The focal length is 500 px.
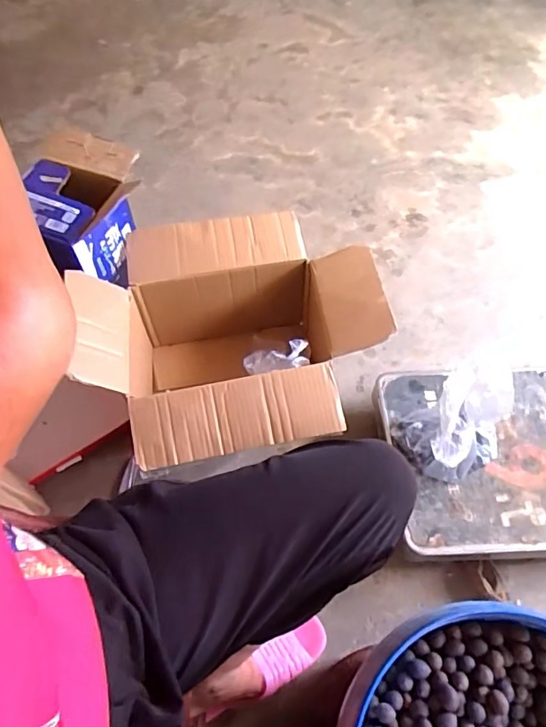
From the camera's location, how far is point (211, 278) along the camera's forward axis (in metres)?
0.916

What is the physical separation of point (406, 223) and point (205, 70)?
963 mm

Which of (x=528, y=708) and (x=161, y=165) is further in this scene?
(x=161, y=165)

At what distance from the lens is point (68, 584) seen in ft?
1.146

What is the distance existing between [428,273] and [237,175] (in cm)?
57.6

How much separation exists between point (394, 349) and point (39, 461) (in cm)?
73.2

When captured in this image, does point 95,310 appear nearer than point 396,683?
No

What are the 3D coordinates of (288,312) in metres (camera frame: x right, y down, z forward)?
(0.030, -0.103, 1.010)

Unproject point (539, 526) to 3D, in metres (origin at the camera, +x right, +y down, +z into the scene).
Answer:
(0.401, 0.245, 0.758)

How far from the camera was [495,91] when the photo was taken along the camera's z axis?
1.518 meters

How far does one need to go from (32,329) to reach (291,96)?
5.151ft

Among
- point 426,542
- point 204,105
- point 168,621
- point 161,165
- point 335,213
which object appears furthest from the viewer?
point 204,105

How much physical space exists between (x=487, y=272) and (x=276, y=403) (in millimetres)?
660

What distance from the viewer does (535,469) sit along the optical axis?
80.5 centimetres

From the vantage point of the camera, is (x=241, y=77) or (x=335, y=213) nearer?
(x=335, y=213)

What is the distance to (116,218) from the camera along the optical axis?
35.15 inches

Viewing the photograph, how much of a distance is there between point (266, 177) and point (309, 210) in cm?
16.7

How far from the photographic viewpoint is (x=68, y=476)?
34.80 inches

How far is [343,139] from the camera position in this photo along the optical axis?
1.424 m

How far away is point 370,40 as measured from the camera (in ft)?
5.436

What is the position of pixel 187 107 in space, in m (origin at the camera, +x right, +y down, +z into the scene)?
(-0.263, -0.784, 1.523)

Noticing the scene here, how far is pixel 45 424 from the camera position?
3.160ft

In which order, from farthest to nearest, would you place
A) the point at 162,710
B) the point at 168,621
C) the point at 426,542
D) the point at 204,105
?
the point at 204,105 > the point at 426,542 > the point at 168,621 > the point at 162,710
